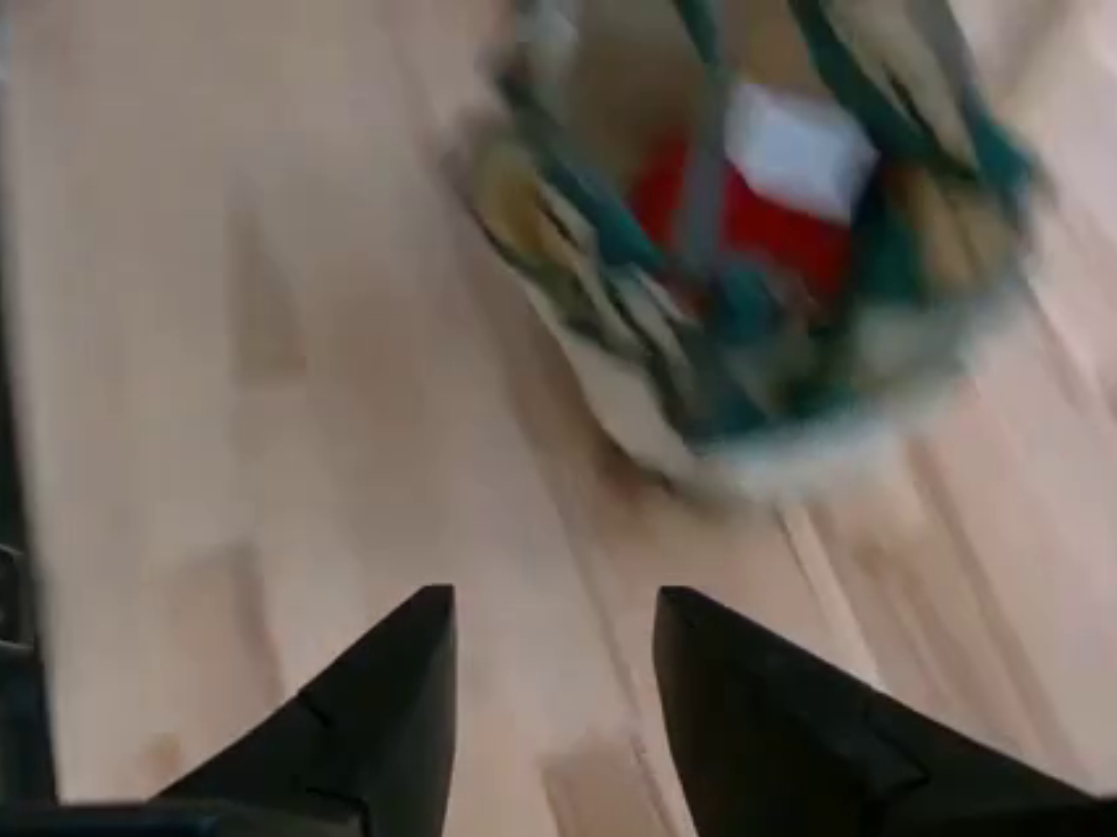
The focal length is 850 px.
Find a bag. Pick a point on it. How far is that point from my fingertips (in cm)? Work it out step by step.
Where the fingertips would meet: at (574, 617), depth ≈ 10.9 cm
Bag: at (749, 393), depth ≈ 23.6 cm
Ahead = object depth - fingertip depth = 23.6 - 10.9 = 12.7 cm
Right of the fingertips ≈ 6.1 cm
Down from the fingertips ≈ -4.1 cm
Straight-line distance = √(ahead² + right² + down²) = √(12.7² + 6.1² + (-4.1)²) = 14.7 cm
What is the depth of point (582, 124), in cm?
26.2
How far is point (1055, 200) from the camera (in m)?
0.380
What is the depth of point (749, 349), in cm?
23.6
